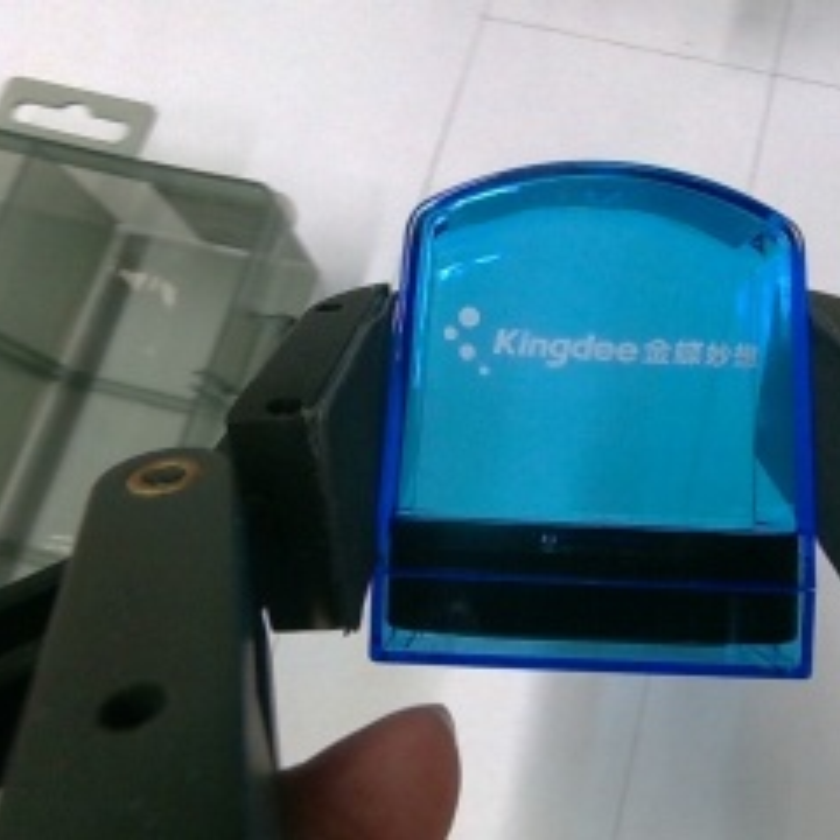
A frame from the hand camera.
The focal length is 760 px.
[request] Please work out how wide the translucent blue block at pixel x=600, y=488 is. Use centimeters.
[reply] About 4.7cm, judging by the image.
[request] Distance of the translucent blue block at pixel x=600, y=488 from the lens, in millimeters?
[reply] It's about 84mm away.
